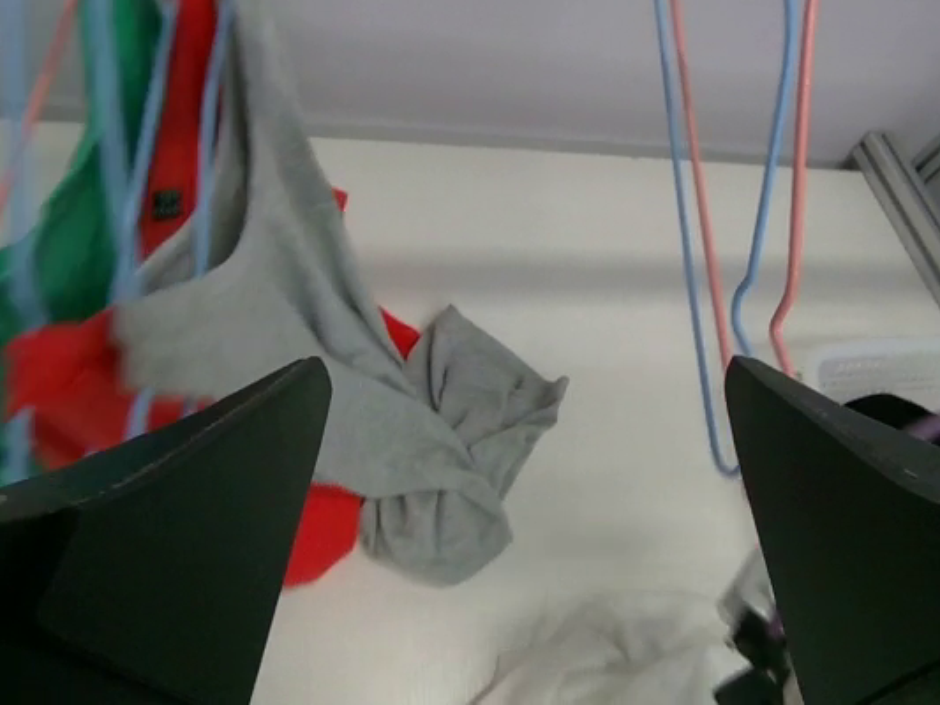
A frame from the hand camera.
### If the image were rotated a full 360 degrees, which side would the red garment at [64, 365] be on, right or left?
left

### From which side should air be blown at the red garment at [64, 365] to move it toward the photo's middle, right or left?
left

